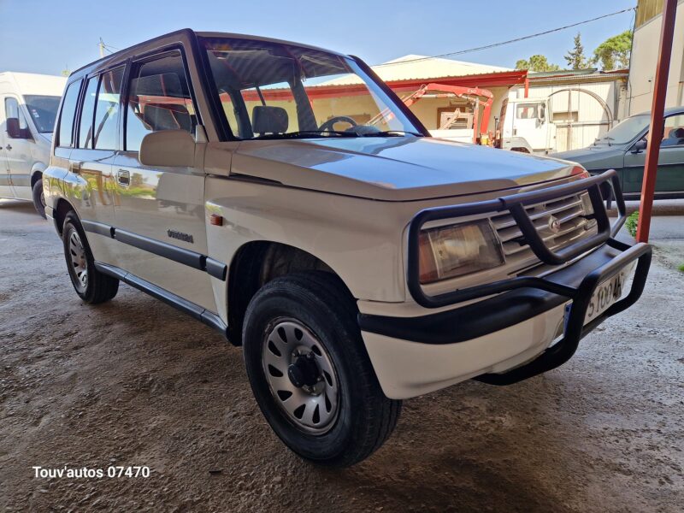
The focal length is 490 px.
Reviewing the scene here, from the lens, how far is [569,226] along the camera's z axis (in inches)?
80.4

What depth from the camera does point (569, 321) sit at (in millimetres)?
1734

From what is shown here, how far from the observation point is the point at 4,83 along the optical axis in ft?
28.6

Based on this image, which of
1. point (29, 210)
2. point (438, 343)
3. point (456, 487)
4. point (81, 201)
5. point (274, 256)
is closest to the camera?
point (438, 343)

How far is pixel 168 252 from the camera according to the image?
8.65 ft

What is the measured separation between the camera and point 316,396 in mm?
1990

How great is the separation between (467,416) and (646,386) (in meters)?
1.02

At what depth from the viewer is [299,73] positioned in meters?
2.92

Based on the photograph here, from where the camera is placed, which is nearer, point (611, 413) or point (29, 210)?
point (611, 413)

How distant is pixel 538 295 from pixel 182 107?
6.49 feet

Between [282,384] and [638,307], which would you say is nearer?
[282,384]

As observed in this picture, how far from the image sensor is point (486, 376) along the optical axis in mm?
1864

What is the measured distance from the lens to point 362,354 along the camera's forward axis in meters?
1.67

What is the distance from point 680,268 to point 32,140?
9.51 metres

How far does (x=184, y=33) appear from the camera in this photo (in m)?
2.53

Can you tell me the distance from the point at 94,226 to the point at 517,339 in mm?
2977

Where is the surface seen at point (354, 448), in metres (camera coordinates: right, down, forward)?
(0.05, 0.70, 1.80)

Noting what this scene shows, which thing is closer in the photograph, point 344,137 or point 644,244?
point 644,244

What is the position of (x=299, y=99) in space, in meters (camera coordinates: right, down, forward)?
(-0.24, -0.89, 2.79)

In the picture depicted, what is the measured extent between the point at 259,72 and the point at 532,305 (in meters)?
1.92

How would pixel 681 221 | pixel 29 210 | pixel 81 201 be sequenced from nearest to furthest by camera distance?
1. pixel 81 201
2. pixel 681 221
3. pixel 29 210

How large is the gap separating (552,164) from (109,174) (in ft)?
8.40

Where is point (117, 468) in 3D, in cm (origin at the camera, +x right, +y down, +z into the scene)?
(-92, 87, 202)
